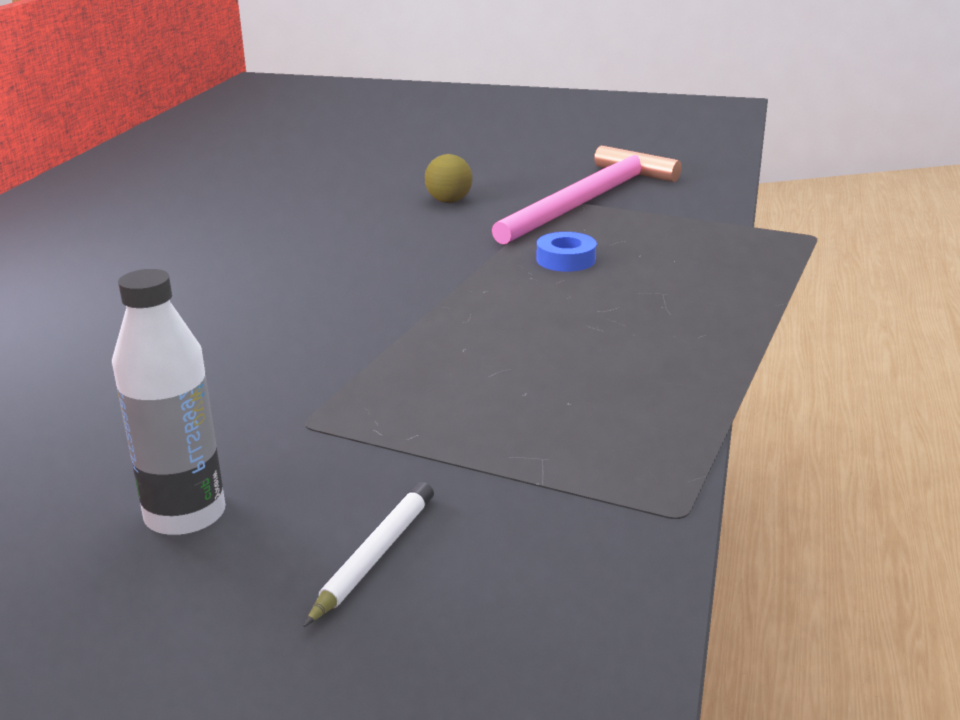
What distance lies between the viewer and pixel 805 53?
3.408 m

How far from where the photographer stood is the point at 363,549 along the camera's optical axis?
664 millimetres

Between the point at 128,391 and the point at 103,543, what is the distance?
11.2cm

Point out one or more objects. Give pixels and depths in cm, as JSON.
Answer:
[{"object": "hammer", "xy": [587, 189], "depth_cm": 123.9}]

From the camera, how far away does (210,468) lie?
2.292ft

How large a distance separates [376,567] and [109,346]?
0.408 m

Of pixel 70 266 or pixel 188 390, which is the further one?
pixel 70 266

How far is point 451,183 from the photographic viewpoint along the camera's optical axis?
1.231 meters

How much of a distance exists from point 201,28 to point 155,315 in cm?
123.2

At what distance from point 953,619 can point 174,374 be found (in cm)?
146.2

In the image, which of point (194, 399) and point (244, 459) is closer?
point (194, 399)

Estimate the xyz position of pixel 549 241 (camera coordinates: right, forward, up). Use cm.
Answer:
(7.2, 109.8, 12.3)

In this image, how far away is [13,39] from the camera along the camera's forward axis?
1308mm

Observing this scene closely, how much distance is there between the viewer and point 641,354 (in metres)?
0.916

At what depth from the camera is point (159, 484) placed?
2.244 ft

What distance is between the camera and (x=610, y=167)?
1292 mm

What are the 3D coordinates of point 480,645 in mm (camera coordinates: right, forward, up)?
(0, 607, -163)

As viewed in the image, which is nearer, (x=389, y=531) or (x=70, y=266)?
(x=389, y=531)
